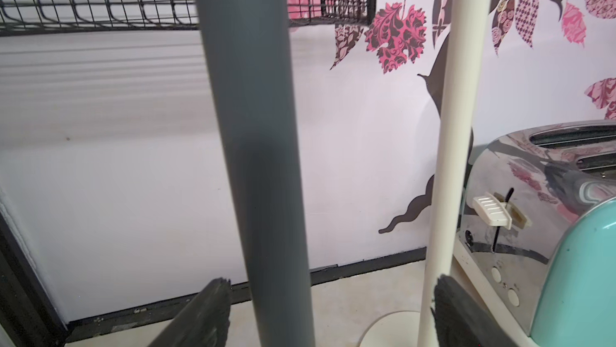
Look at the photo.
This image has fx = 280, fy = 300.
Which direction, left or right, would you tug the mint-green toaster to get it nearer the middle of the image?
Left
Say someone nudges the mint-green toaster straight toward the middle of the picture. Would it slide right or left?
Left
